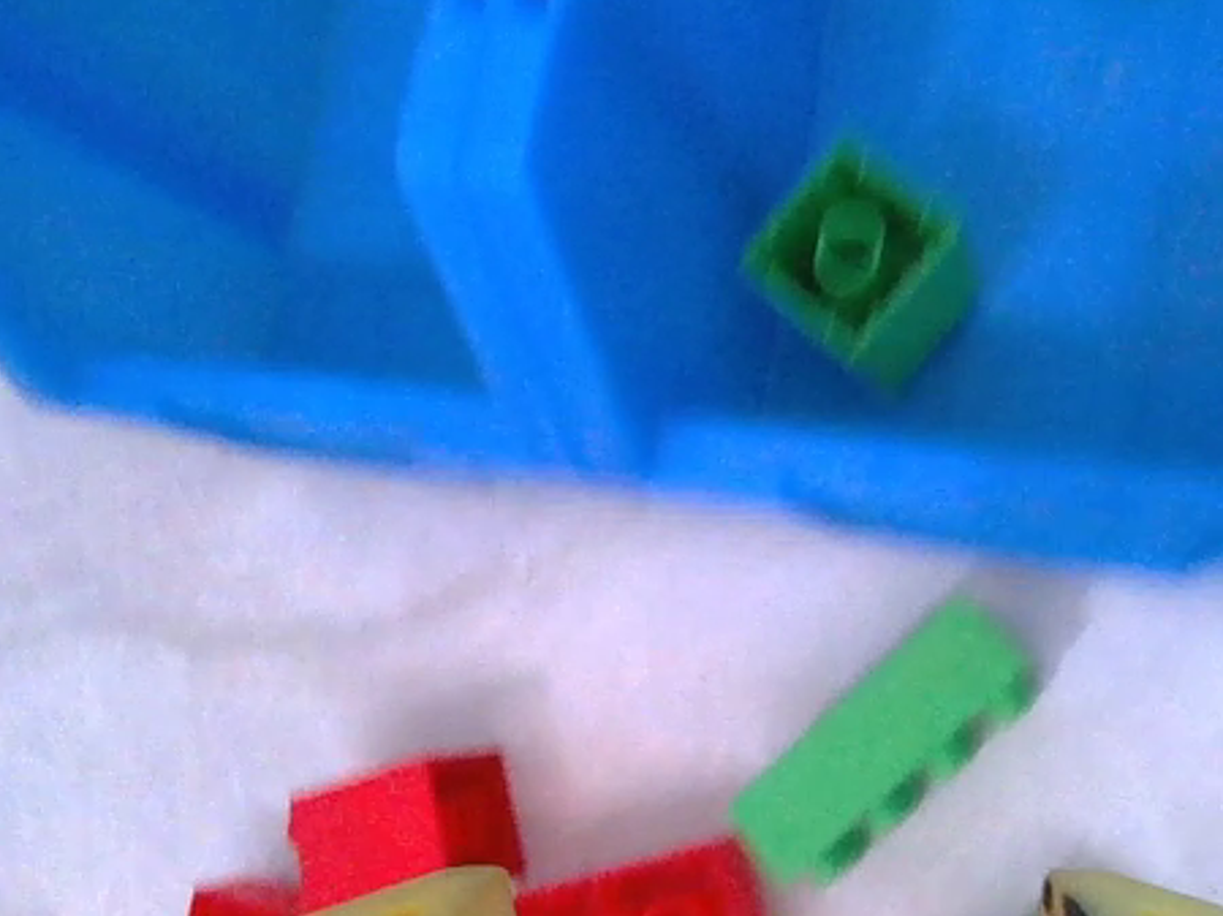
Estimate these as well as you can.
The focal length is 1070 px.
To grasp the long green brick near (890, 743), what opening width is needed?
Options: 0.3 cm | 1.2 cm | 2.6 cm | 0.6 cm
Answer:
2.6 cm
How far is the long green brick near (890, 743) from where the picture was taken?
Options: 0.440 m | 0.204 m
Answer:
0.204 m
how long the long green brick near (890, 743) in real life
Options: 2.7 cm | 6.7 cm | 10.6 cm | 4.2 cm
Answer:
6.7 cm
